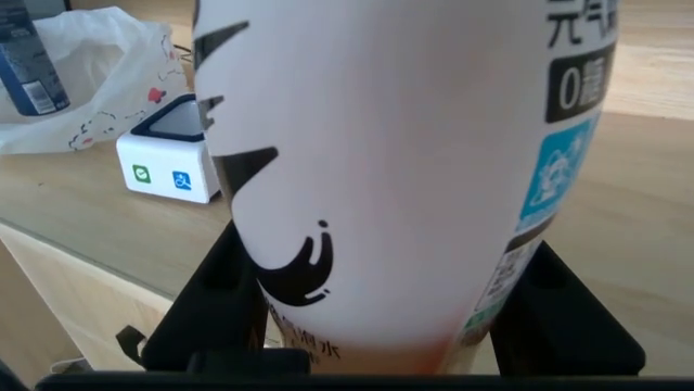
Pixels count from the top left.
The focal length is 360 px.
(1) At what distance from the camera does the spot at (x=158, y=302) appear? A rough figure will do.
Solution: 24 cm or so.
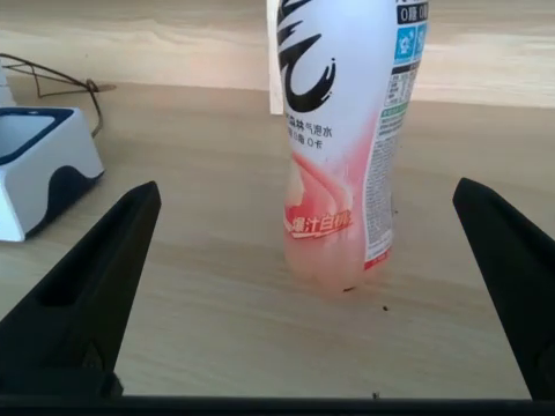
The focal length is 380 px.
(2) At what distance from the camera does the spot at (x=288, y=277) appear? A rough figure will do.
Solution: 25 cm or so.
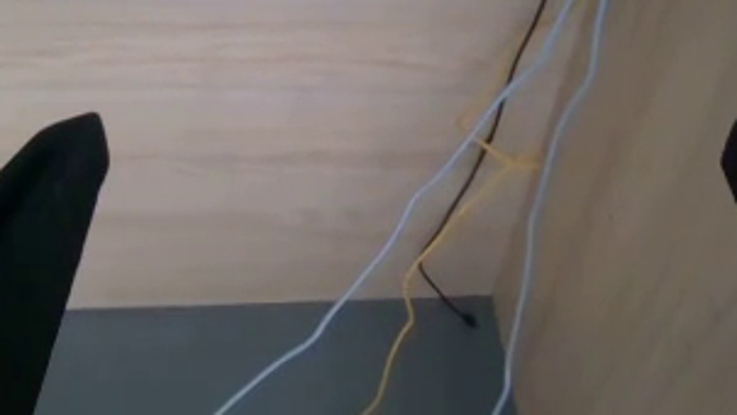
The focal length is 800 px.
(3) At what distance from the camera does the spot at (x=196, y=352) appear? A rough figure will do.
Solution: 126 cm or so.
